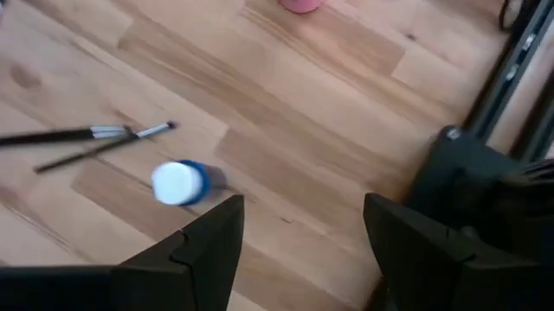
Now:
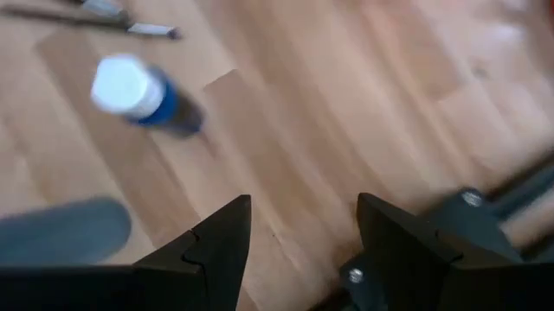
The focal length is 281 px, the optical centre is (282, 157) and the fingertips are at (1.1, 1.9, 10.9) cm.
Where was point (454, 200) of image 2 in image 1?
[441, 141]
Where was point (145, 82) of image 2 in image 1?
[190, 174]
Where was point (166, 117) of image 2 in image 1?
[208, 190]
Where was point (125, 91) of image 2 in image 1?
[179, 187]
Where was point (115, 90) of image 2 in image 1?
[172, 190]
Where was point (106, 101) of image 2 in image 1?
[170, 200]
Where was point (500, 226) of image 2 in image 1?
[485, 143]
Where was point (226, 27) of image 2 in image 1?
[206, 100]
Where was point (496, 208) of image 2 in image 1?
[476, 131]
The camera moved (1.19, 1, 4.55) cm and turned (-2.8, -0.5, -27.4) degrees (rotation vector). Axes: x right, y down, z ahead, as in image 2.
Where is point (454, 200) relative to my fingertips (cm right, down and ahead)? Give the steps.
Match in image 1: (441, 141)
Lens distortion: small
Without the rotation = (441, 141) rotated by (2.8, 0.5, 27.4) degrees = (436, 203)
Disparity in x = 436 − 454 = -18 px
Pixels from centre = 436 − 282 = 154 px
Depth = (focal length × move right − pixels from centre × move ahead) ÷ disparity = (281 × 1.19 − 154 × 4.55) ÷ (-18) = (334.39 − 700.7) ÷ (-18) = -366.31 ÷ (-18) = 20.4 cm
Right of the camera = (x − centre x) × depth ÷ focal length = (454 − 282) × 20.4 ÷ 281 = 12.5 cm
Down from the camera = (y − centre y) × depth ÷ focal length = (200 − 157) × 20.4 ÷ 281 = 3.1 cm
Offset = (right, down, depth) − fingertips = (12.5, 3.1, 20.4) − (1.1, 1.9, 10.9) = (11.4, 1.2, 9.5) cm
Between the fingers? no
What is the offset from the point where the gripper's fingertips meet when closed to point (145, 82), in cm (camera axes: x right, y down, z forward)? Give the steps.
Match in image 1: (190, 174)
Lens distortion: small
Without the rotation = (190, 174) rotated by (2.8, 0.5, 27.4) degrees = (198, 117)
Disparity in x = 198 − 145 = 53 px
Pixels from centre = 198 − 282 = -84 px
Depth = (focal length × move right − pixels from centre × move ahead) ÷ disparity = (281 × 1.19 − (-84) × 4.55) ÷ 53 = (334.39 − (-382.2)) ÷ 53 = 716.59 ÷ 53 = 13.5 cm
Right of the camera = (x − centre x) × depth ÷ focal length = (145 − 282) × 13.5 ÷ 281 = -6.6 cm
Down from the camera = (y − centre y) × depth ÷ focal length = (82 − 157) × 13.5 ÷ 281 = -3.6 cm
Offset = (right, down, depth) − fingertips = (-6.6, -3.6, 13.5) − (1.1, 1.9, 10.9) = (-7.7, -5.5, 2.6) cm
Between the fingers? no
